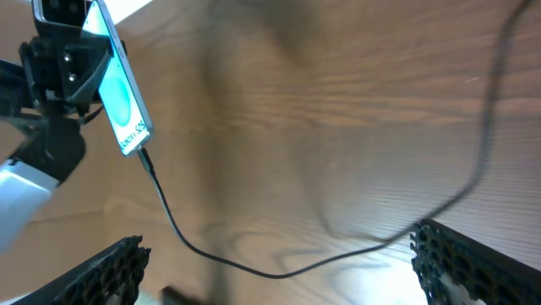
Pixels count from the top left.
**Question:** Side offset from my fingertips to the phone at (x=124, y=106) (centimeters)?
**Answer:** My estimate is 13.8 cm to the left.

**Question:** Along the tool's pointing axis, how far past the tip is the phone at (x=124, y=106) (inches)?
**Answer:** About 7.2 in along the axis.

